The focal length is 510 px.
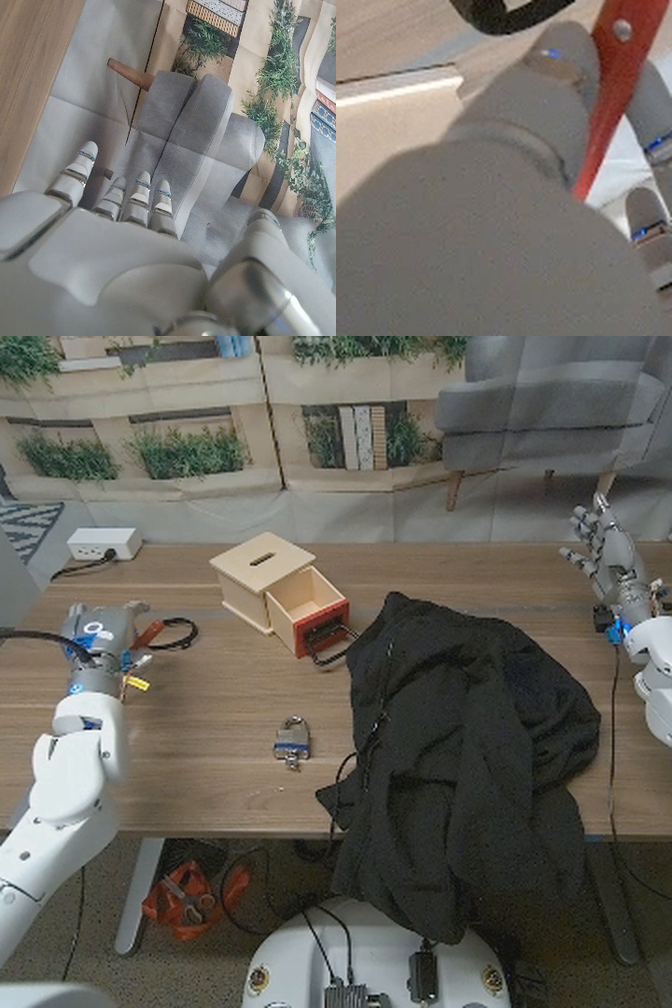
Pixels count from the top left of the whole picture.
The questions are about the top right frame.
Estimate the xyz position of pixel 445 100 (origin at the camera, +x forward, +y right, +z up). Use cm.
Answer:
(38.5, -3.2, 4.0)

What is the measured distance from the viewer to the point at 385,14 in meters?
0.30

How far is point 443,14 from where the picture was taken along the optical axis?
0.32 metres

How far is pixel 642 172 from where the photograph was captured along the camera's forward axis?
60.6 centimetres

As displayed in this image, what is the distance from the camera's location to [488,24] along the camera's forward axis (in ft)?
0.98

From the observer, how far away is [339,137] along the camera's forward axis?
35.1 cm

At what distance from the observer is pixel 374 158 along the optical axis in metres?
0.35

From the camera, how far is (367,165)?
35.1 centimetres

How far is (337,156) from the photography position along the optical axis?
0.35m

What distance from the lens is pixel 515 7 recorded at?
1.046 ft
